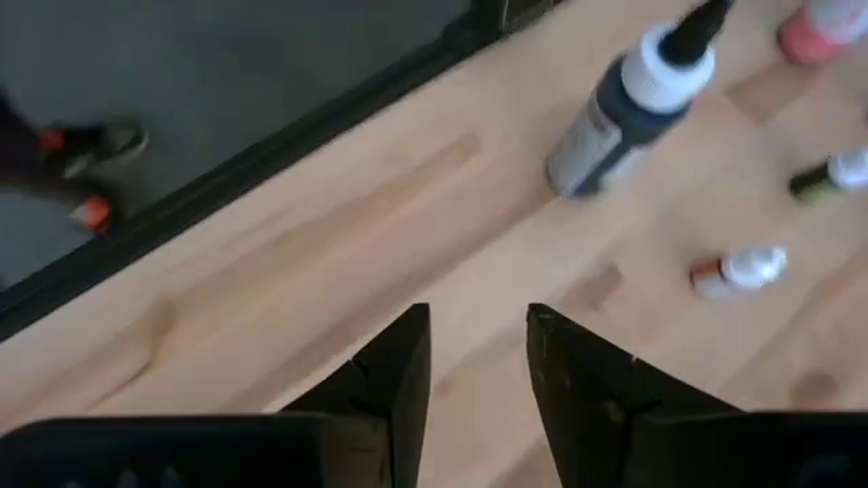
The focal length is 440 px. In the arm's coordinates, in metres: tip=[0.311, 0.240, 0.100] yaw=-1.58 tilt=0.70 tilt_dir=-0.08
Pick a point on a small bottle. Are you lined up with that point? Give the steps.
Small bottle: pixel (737, 273)
Spot straight below the gripper: (450, 357)
Error right in the picture ≈ 0.128 m
Error up in the picture ≈ 0.035 m
Picture right, in the arm's axes = (cos(yaw), sin(yaw)) = (cos(-1.58), sin(-1.58)) = (-0.009, -1.000)
Picture up, in the arm's axes = (-sin(yaw), cos(yaw)) = (1.000, -0.009)
Move = error right * picture right + error up * picture up = 0.128 * (-0.009, -1.000) + 0.035 * (1.000, -0.009) = (0.034, -0.128) m
Goal = tip + move = (0.311, 0.240) + (0.034, -0.128) = (0.345, 0.112) m
Distance to move = sqrt(0.034^2 + (-0.128)^2) = 0.132 m
Lined up (within 0.02 m)? 0.132 >= 0.02, so no
